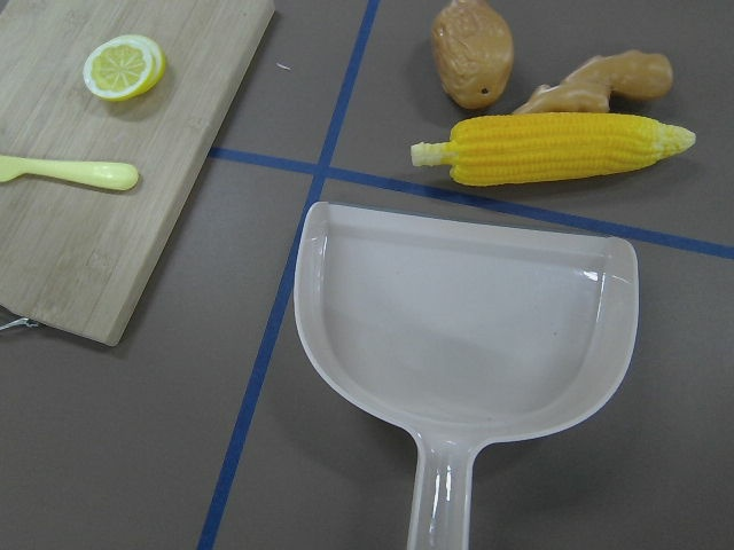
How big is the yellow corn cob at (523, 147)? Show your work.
True span ≈ 20.9 cm
Opposite edges: (412, 155), (693, 136)
Span in the image = √((693 − 412)² + (155 − 136)²) = 282 px
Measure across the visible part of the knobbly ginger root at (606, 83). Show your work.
True span ≈ 11.0 cm
Opposite edges: (531, 96), (671, 72)
Span in the image = √((671 − 531)² + (96 − 72)²) = 142 px
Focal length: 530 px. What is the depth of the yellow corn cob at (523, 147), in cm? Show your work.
Depth = focal length × true span / span in the image = 530 × 20.9 / 282 = 39.3 cm
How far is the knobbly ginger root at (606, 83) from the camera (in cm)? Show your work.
Depth = focal length × true span / span in the image = 530 × 11.0 / 142 = 41.1 cm
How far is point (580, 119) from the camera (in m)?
0.384
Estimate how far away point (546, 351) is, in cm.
37.3
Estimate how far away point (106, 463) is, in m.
0.367
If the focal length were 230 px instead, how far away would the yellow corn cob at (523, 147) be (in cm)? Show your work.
Depth = focal length × true span / span in the image = 230 × 20.9 / 282 = 17.0 cm
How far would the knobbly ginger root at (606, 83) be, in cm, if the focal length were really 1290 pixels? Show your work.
Depth = focal length × true span / span in the image = 1290 × 11.0 / 142 = 99.9 cm
